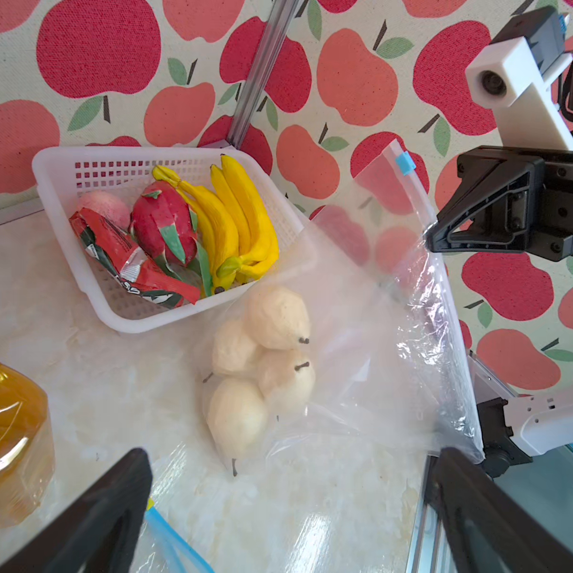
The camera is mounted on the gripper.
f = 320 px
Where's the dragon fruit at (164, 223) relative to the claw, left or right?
Left.

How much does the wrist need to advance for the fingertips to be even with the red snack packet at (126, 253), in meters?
About 0.263 m along the axis.

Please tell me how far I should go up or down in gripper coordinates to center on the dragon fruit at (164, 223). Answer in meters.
The TCP, moving up or down in the gripper's frame to center on the dragon fruit at (164, 223), needs to go 0.049 m down.

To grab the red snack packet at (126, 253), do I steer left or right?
Going by the photo, left.

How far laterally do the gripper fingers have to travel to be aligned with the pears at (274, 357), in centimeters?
Just about 2.3 cm left.

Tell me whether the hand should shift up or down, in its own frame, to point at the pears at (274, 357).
For pointing at the pears at (274, 357), the required vertical shift in the end effector's frame is down.

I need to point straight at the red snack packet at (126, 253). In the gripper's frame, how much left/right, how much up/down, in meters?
The gripper should go 0.184 m left and 0.046 m down.

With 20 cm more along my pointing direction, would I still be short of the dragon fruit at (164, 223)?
yes

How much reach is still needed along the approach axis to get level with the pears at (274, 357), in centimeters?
21.2 cm forward.

